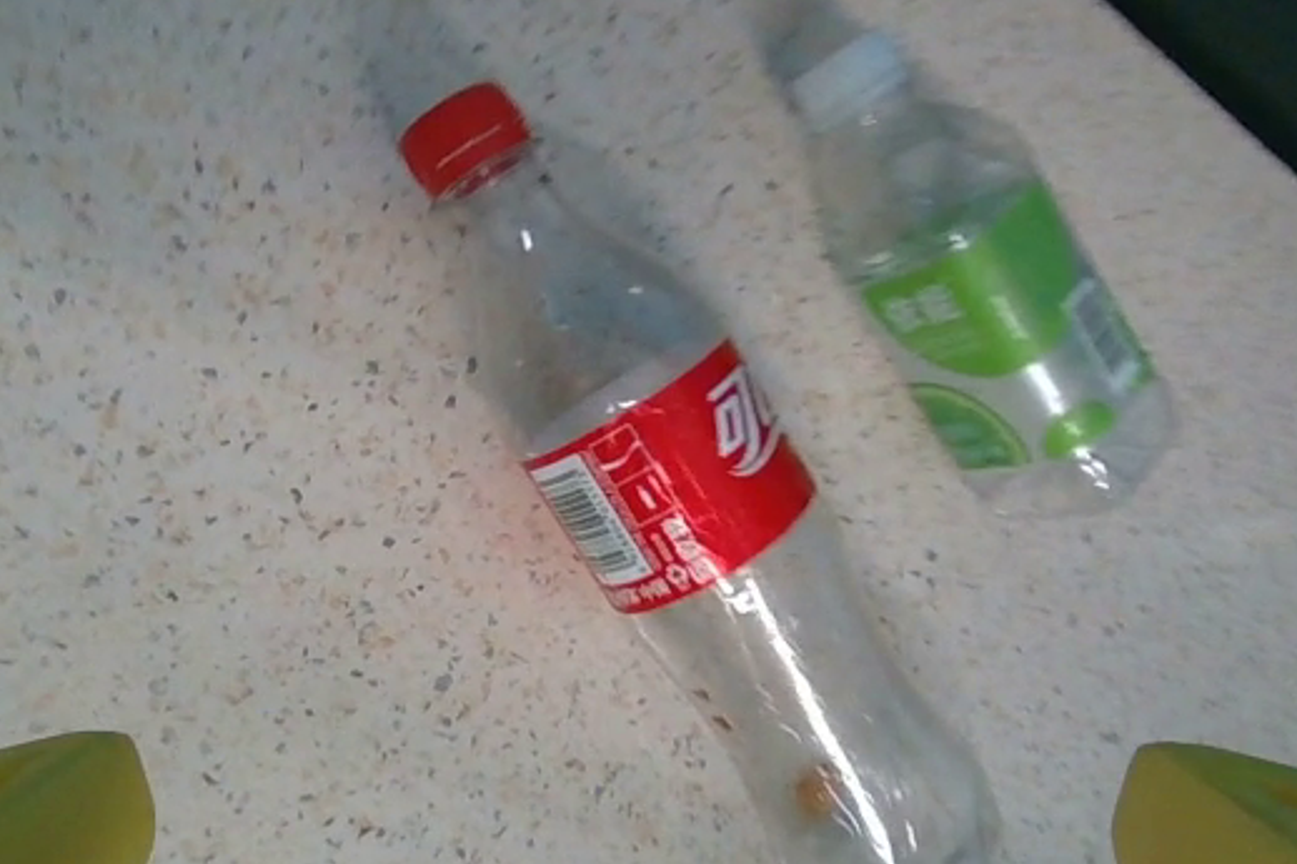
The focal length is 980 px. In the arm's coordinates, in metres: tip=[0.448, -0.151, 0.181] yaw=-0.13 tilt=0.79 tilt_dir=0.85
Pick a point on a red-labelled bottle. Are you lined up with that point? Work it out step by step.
Red-labelled bottle: pixel (652, 444)
Where the gripper would land if lowered vertically: (302, 666)
Gap right in the image ~ 0.061 m
Gap up in the image ~ 0.051 m
Image right, in the arm's axes = (cos(yaw), sin(yaw)) = (cos(-0.13), sin(-0.13)) = (0.992, -0.130)
Image up, in the arm's axes = (-sin(yaw), cos(yaw)) = (0.130, 0.992)
Move = gap right * image right + gap up * image up = 0.061 * (0.992, -0.130) + 0.051 * (0.130, 0.992) = (0.067, 0.043) m
Goal = tip + move = (0.448, -0.151) + (0.067, 0.043) = (0.515, -0.108) m
Length of the move = sqrt(0.067**2 + 0.043**2) = 0.080 m
Lined up (within 0.02 m)? 0.080 >= 0.02, so no
